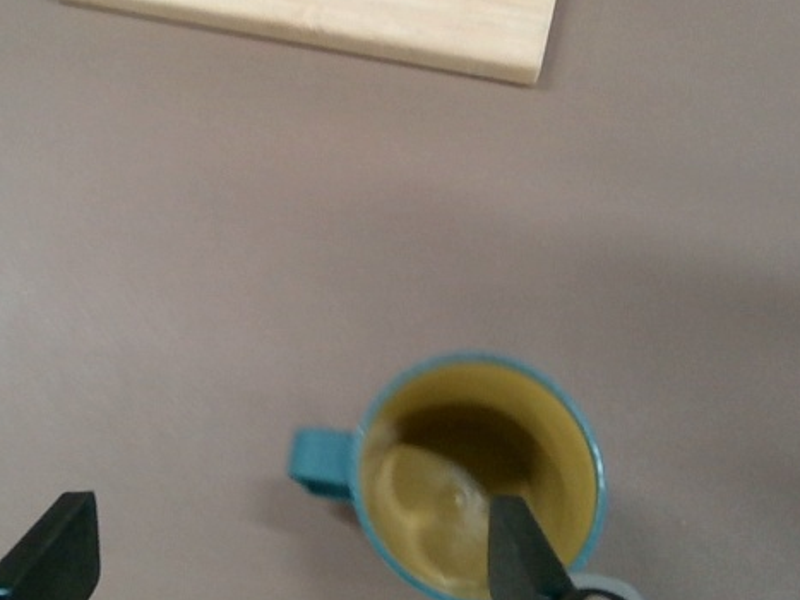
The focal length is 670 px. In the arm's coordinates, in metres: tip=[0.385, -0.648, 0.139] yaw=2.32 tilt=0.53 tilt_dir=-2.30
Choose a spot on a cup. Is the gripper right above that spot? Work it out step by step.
Cup: pixel (480, 477)
Spot straight below the gripper: (333, 559)
Offset right in the image ≈ 0.062 m
Offset up in the image ≈ 0.027 m
Image right, in the arm's axes = (cos(yaw), sin(yaw)) = (cos(2.32), sin(2.32)) = (-0.681, 0.732)
Image up, in the arm's axes = (-sin(yaw), cos(yaw)) = (-0.732, -0.681)
Move = offset right × image right + offset up × image up = 0.062 × (-0.681, 0.732) + 0.027 × (-0.732, -0.681) = (-0.062, 0.027) m
Goal = tip + move = (0.385, -0.648) + (-0.062, 0.027) = (0.323, -0.621) m
Length of the move = √((-0.062)² + 0.027²) = 0.068 m
Lined up (within 0.02 m)? 0.068 ≥ 0.02, so no
